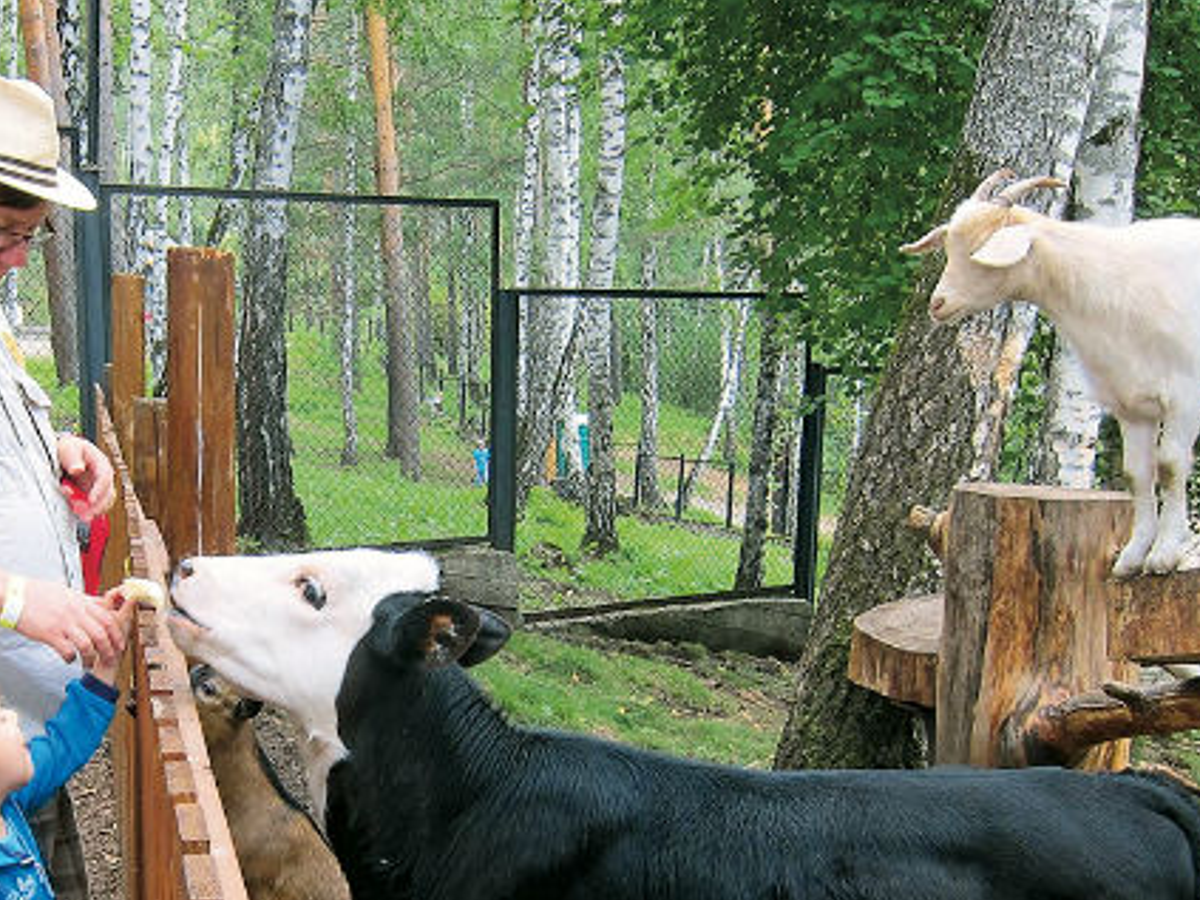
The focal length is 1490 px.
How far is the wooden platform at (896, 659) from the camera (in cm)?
388.7
